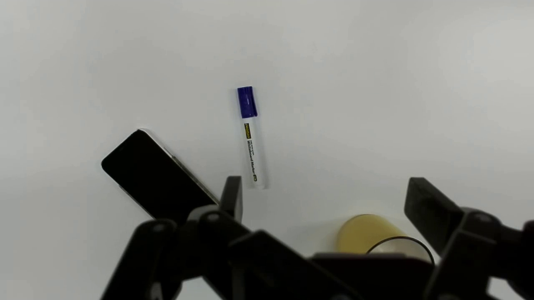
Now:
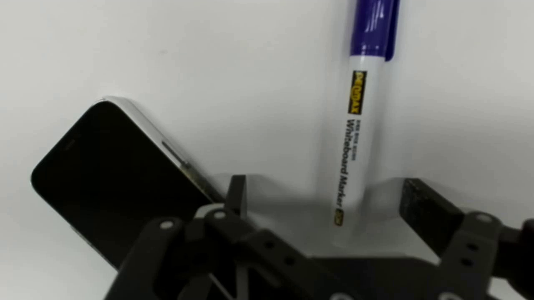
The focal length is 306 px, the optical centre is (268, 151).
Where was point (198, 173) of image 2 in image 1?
[179, 161]
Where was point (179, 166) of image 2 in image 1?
[172, 158]
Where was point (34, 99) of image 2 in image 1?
[103, 128]
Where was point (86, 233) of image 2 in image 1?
[126, 188]
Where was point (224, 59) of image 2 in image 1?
[191, 114]
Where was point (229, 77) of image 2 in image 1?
[192, 121]
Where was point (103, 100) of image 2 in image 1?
[139, 129]
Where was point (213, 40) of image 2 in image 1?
[186, 106]
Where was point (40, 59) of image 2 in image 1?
[109, 111]
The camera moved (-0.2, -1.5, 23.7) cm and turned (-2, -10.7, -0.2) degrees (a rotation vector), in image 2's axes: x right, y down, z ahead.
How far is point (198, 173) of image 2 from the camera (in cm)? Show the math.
In image 1: (179, 161)
Lens distortion: small
With the camera's turn undone = (179, 161) rotated by (2, 10.7, 0.2) degrees = (238, 150)
Disparity in x = 238 − 198 = 40 px
Pixels from centre = 238 − 268 = -30 px
Depth = (focal length × move right − pixels from centre × move ahead) ÷ disparity = (306 × (-0.2) − (-30) × 23.7) ÷ 40 = (-61.2 − (-711)) ÷ 40 = 649.8 ÷ 40 = 16.2 cm
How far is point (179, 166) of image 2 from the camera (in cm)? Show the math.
In image 1: (172, 158)
Lens distortion: small
With the camera's turn undone = (172, 158) rotated by (2, 10.7, 0.2) degrees = (232, 147)
Disparity in x = 232 − 179 = 53 px
Pixels from centre = 232 − 268 = -36 px
Depth = (focal length × move right − pixels from centre × move ahead) ÷ disparity = (306 × (-0.2) − (-36) × 23.7) ÷ 53 = (-61.2 − (-853.2)) ÷ 53 = 792 ÷ 53 = 14.9 cm
